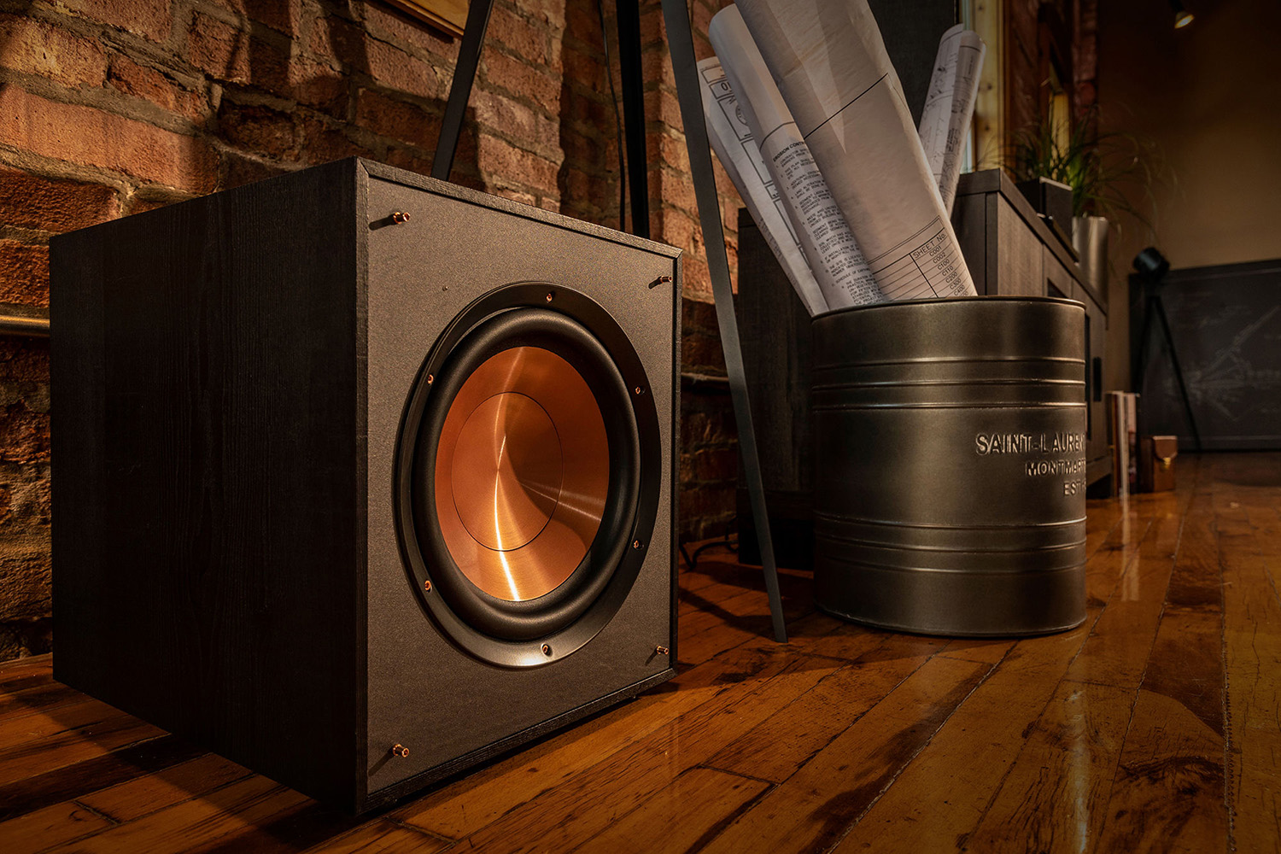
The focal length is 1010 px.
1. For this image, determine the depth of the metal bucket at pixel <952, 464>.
roughly 1.042 meters
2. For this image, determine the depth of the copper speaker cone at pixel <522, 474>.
roughly 0.775 meters
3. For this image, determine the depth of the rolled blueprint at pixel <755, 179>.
roughly 1.251 meters
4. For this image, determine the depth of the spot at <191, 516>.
roughly 0.729 meters
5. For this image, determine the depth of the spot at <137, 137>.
roughly 0.954 meters
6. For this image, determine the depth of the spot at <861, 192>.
roughly 1.067 meters
